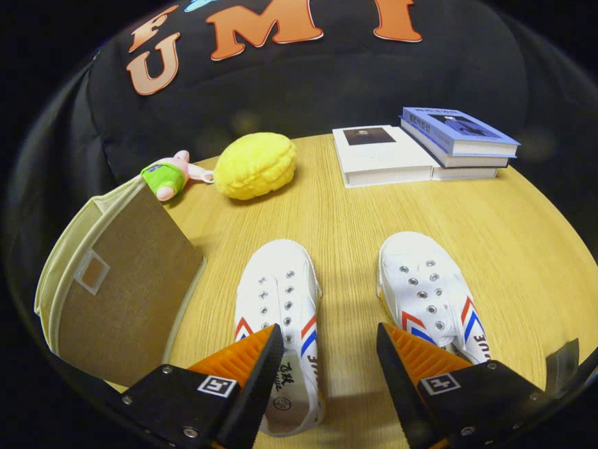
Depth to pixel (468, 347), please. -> 100 millimetres
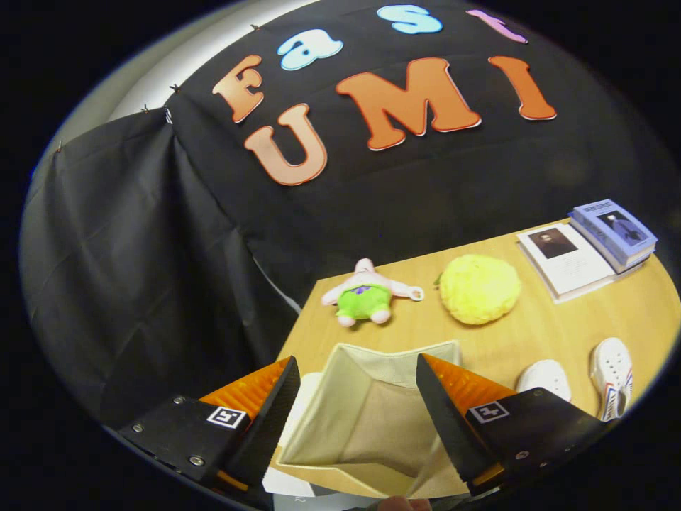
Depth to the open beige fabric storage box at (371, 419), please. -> 314 millimetres
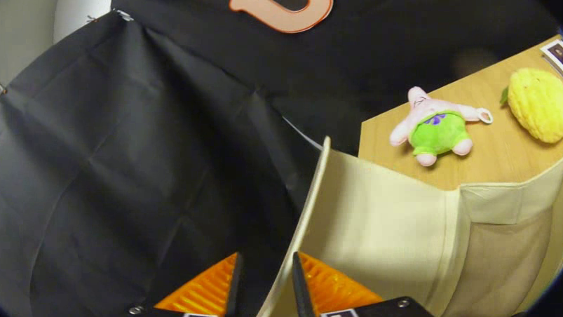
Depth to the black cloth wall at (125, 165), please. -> 563 millimetres
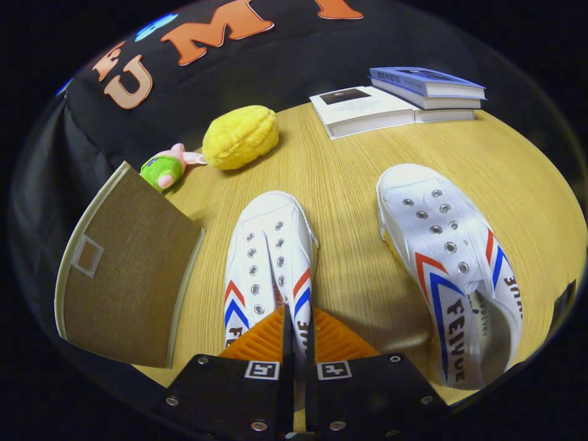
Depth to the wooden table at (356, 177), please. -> 230 millimetres
